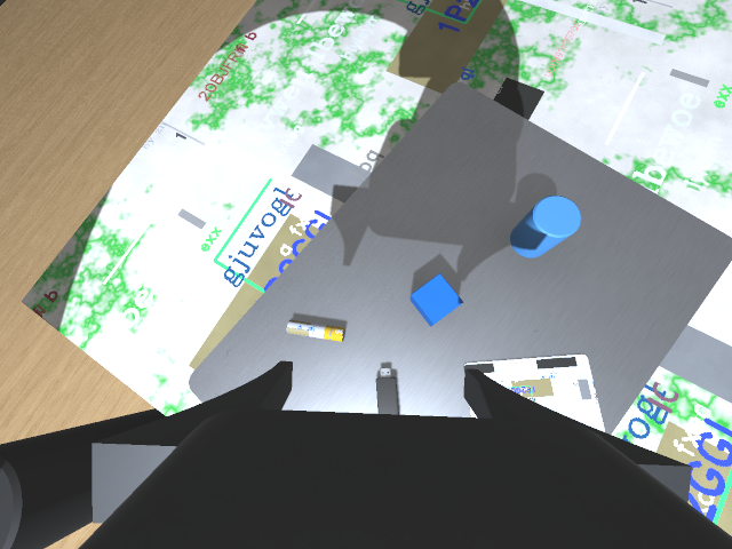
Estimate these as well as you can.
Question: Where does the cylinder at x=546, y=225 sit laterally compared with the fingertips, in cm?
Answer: 11.0 centimetres to the right

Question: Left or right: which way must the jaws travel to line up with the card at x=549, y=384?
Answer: Right

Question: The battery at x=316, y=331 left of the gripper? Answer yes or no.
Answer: Yes

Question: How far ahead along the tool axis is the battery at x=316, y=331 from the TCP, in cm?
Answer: 9.2 centimetres

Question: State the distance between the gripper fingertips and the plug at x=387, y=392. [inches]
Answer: 3.4 inches

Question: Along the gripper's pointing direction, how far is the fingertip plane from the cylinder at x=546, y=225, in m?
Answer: 0.058 metres

